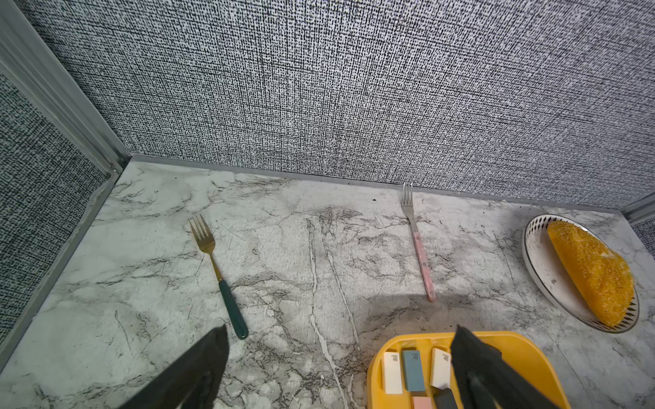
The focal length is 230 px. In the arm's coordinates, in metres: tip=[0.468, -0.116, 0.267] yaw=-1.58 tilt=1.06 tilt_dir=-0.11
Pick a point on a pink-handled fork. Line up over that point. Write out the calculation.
Pink-handled fork: pixel (406, 200)
Going straight down, the gripper lands at: (301, 359)
Offset right in the image ≈ 0.189 m
Offset up in the image ≈ 0.253 m
Image right, in the arm's axes = (cos(yaw), sin(yaw)) = (cos(-1.58), sin(-1.58)) = (-0.009, -1.000)
Image up, in the arm's axes = (-sin(yaw), cos(yaw)) = (1.000, -0.009)
Move = offset right × image right + offset up × image up = 0.189 × (-0.009, -1.000) + 0.253 × (1.000, -0.009) = (0.251, -0.191) m
Goal = tip + move = (0.468, -0.116) + (0.251, -0.191) = (0.719, -0.307) m
Length of the move = √(0.251² + (-0.191)²) = 0.315 m
Lined up to begin with (within 0.02 m)? 0.315 ≥ 0.02, so no
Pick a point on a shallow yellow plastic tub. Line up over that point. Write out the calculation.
Shallow yellow plastic tub: pixel (524, 357)
Going straight down, the gripper lands at: (301, 359)
Offset right in the image ≈ 0.299 m
Offset up in the image ≈ 0.002 m
Image right, in the arm's axes = (cos(yaw), sin(yaw)) = (cos(-1.58), sin(-1.58)) = (-0.009, -1.000)
Image up, in the arm's axes = (-sin(yaw), cos(yaw)) = (1.000, -0.009)
Move = offset right × image right + offset up × image up = 0.299 × (-0.009, -1.000) + 0.002 × (1.000, -0.009) = (-0.001, -0.299) m
Goal = tip + move = (0.468, -0.116) + (-0.001, -0.299) = (0.467, -0.415) m
Length of the move = √((-0.001)² + (-0.299)²) = 0.299 m
Lined up to begin with (within 0.02 m)? 0.299 ≥ 0.02, so no
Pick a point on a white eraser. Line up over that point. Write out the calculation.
White eraser: pixel (440, 378)
Going straight down, the gripper lands at: (301, 359)
Offset right in the image ≈ 0.037 m
Offset up in the image ≈ -0.014 m
Image right, in the arm's axes = (cos(yaw), sin(yaw)) = (cos(-1.58), sin(-1.58)) = (-0.009, -1.000)
Image up, in the arm's axes = (-sin(yaw), cos(yaw)) = (1.000, -0.009)
Move = offset right × image right + offset up × image up = 0.037 × (-0.009, -1.000) + (-0.014) × (1.000, -0.009) = (-0.014, -0.037) m
Goal = tip + move = (0.468, -0.116) + (-0.014, -0.037) = (0.454, -0.153) m
Length of the move = √((-0.014)² + (-0.037)²) = 0.040 m
Lined up to begin with (within 0.02 m)? 0.040 ≥ 0.02, so no
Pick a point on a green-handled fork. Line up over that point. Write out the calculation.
Green-handled fork: pixel (203, 236)
Going straight down, the gripper lands at: (301, 359)
Offset right in the image ≈ -0.164 m
Offset up in the image ≈ 0.152 m
Image right, in the arm's axes = (cos(yaw), sin(yaw)) = (cos(-1.58), sin(-1.58)) = (-0.009, -1.000)
Image up, in the arm's axes = (-sin(yaw), cos(yaw)) = (1.000, -0.009)
Move = offset right × image right + offset up × image up = -0.164 × (-0.009, -1.000) + 0.152 × (1.000, -0.009) = (0.153, 0.163) m
Goal = tip + move = (0.468, -0.116) + (0.153, 0.163) = (0.621, 0.047) m
Length of the move = √(0.153² + 0.163²) = 0.224 m
Lined up to begin with (within 0.02 m)? 0.224 ≥ 0.02, so no
